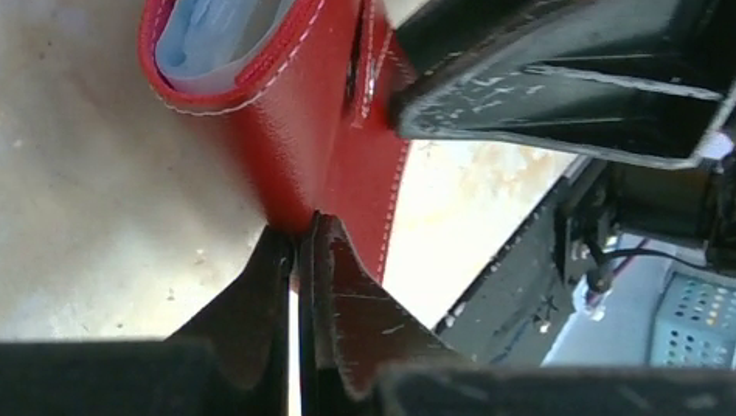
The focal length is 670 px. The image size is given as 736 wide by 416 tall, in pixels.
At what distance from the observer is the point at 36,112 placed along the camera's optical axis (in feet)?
0.411

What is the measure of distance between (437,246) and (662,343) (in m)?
0.604

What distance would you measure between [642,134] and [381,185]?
0.072 meters

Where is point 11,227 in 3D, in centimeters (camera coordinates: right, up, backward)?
(-7.1, -0.4, -12.8)

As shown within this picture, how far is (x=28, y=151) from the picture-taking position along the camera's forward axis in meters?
0.126

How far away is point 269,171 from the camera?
0.118 metres

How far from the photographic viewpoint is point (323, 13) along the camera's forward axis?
0.111 metres

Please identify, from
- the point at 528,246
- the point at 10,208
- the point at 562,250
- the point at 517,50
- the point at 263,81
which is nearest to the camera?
the point at 263,81

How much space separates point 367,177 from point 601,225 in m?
0.325

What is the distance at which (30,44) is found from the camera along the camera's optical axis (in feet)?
0.395

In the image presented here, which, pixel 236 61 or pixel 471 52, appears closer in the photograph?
pixel 236 61

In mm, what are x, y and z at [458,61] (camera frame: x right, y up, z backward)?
(22, 36, -166)

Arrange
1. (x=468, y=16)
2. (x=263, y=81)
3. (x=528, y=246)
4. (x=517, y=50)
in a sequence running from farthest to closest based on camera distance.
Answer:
(x=528, y=246), (x=468, y=16), (x=517, y=50), (x=263, y=81)

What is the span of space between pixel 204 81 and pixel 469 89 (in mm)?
83

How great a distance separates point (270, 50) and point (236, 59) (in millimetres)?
13

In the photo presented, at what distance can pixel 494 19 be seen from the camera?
0.609 feet

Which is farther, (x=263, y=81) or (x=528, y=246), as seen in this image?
(x=528, y=246)

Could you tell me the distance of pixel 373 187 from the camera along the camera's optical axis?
173mm

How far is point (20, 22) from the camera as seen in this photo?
0.386ft

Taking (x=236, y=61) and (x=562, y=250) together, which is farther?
(x=562, y=250)

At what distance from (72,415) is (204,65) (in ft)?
0.282

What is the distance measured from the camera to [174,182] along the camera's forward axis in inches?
6.34

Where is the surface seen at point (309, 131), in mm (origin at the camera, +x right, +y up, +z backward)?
(-11, 14, -122)
